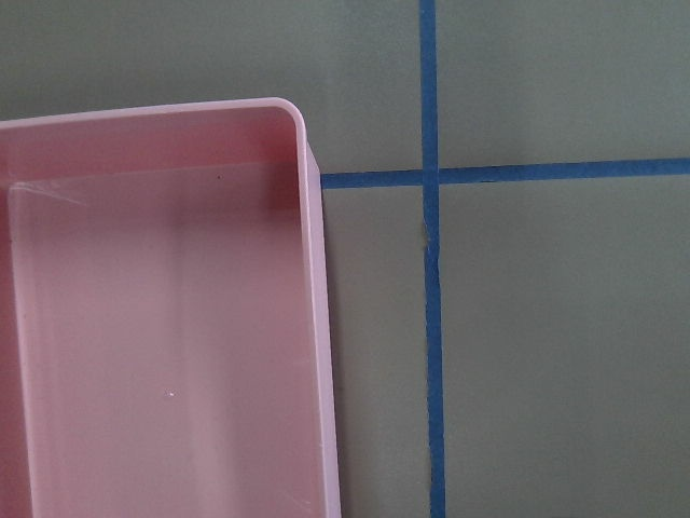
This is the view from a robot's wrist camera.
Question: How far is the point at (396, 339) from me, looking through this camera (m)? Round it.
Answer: Estimated at 0.33 m.

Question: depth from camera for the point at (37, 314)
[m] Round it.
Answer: Its depth is about 0.35 m.

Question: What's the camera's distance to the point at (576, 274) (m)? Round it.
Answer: Roughly 0.32 m from the viewpoint.

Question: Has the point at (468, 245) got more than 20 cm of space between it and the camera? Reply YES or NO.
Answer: YES

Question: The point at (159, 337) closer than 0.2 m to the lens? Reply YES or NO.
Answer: NO

